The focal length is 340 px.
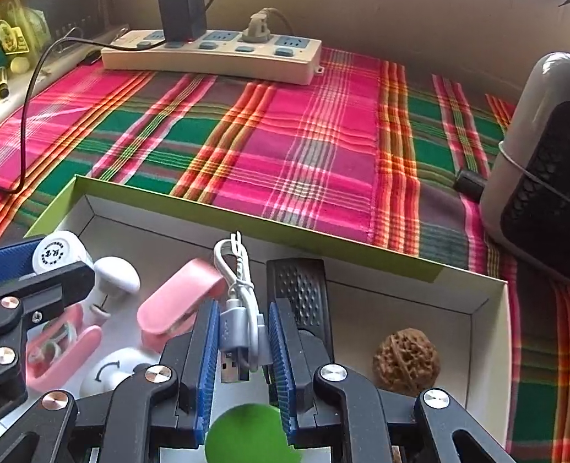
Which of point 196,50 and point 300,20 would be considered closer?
point 196,50

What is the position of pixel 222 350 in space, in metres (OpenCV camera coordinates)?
(-0.020, 0.040, 0.106)

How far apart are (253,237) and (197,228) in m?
0.030

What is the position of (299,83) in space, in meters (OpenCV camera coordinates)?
(0.017, -0.142, 0.306)

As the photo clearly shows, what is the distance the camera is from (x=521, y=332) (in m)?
0.160

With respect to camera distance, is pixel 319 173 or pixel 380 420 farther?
pixel 319 173

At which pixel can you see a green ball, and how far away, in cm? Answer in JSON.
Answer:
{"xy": [251, 446], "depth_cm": 9.7}

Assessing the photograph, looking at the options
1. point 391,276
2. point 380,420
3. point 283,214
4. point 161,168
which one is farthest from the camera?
point 161,168

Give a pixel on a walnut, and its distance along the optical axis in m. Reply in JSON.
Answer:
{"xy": [406, 361], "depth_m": 0.127}

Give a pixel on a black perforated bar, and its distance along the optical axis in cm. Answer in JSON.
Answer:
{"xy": [301, 289], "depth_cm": 14.5}

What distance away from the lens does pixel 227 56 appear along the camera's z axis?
0.986 ft

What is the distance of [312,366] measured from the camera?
86 mm

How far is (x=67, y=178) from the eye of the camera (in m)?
0.214

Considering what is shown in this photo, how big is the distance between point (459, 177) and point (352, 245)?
0.138 m

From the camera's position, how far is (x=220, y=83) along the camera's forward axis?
12.03 inches

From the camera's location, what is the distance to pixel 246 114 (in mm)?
270

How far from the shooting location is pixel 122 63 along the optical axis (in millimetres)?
327

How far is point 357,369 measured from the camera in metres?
0.146

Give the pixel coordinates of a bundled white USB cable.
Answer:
[240, 311]

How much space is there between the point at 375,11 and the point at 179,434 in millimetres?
468

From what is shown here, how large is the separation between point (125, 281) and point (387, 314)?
0.130 m
